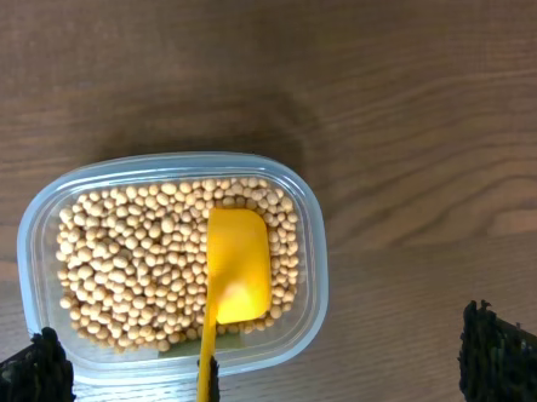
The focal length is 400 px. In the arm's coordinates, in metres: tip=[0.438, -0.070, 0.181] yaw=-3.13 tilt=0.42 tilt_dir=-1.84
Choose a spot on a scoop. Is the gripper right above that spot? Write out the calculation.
Scoop: at (236, 242)
Where the gripper would land: (224, 276)
Gap right in the image ≈ 0.007 m
Gap up in the image ≈ 0.017 m
Image right, in the arm's axes = (cos(yaw), sin(yaw)) = (cos(-3.13), sin(-3.13)) = (-1.000, -0.012)
Image up, in the arm's axes = (-sin(yaw), cos(yaw)) = (0.012, -1.000)
Move = gap right · image right + gap up · image up = 0.007 · (-1.000, -0.012) + 0.017 · (0.012, -1.000) = (-0.007, -0.017) m
Goal = tip + move = (0.438, -0.070) + (-0.007, -0.017) = (0.431, -0.087) m
Distance to move = √((-0.007)² + (-0.017)²) = 0.018 m
Lined up (within 0.02 m)? 0.018 < 0.02, so yes
